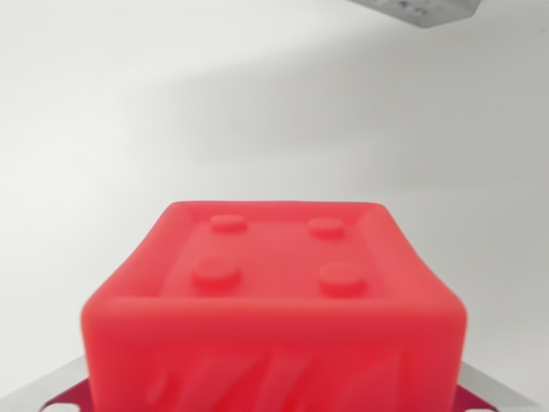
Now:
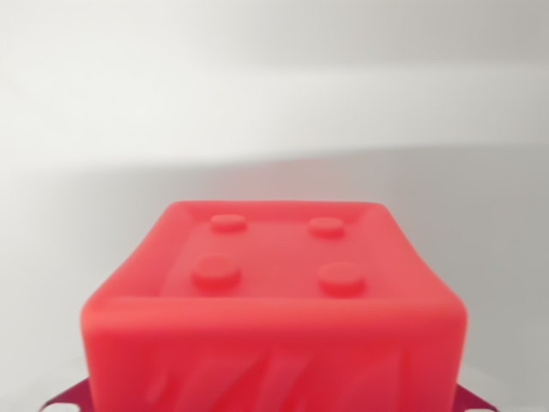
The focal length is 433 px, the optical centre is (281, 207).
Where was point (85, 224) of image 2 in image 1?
hidden
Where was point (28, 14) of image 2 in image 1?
[51, 210]
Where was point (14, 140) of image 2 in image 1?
[56, 278]
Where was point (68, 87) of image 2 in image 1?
[81, 244]
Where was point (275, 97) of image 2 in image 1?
hidden
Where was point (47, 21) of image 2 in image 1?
[62, 211]
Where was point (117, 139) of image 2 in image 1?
[115, 266]
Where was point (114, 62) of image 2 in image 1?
[104, 225]
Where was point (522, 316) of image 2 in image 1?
hidden
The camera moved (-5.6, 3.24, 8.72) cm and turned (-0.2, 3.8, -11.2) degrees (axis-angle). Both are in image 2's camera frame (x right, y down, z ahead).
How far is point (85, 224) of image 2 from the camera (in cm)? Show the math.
In image 1: hidden, so can't triangulate
Depth ~ 14.4 cm
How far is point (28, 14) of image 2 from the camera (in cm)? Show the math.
In image 1: (51, 210)
Lens distortion: small
Corrected for the turn = (51, 210) rotated by (0.2, -3.8, 11.2) degrees = (17, 159)
Shift in y = 159 - 14 = 145 px
Pixels from centre = 159 - 207 = -48 px
Depth = (focal length * move down - pixels from centre * move ahead) / shift = (433 * 3.24 - (-48) * 8.72) / 145 = (1402.92 - (-418.56)) / 145 = 1821.48 / 145 = 12.6 cm
